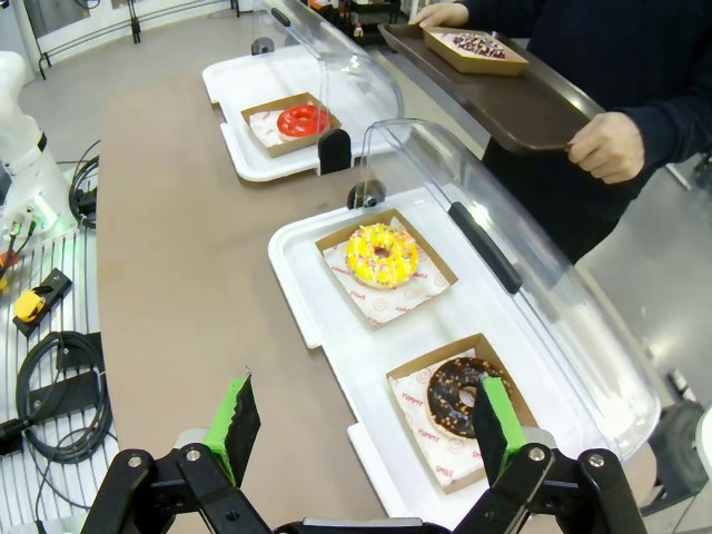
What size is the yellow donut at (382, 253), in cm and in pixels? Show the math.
Actual size ~ 9.0 cm
Opposite edges: (347, 255), (417, 255)
Size in pixels = 417 - 347 = 70 px
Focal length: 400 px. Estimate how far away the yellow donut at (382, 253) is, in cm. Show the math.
Distance = focal length * actual size / size in pixels = 400 * 9.0 / 70 = 51.4 cm
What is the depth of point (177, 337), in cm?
46.2
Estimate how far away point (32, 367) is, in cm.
53.9
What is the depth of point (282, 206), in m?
0.591
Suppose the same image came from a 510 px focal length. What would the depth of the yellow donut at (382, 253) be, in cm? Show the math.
Distance = focal length * actual size / size in pixels = 510 * 9.0 / 70 = 65.6 cm
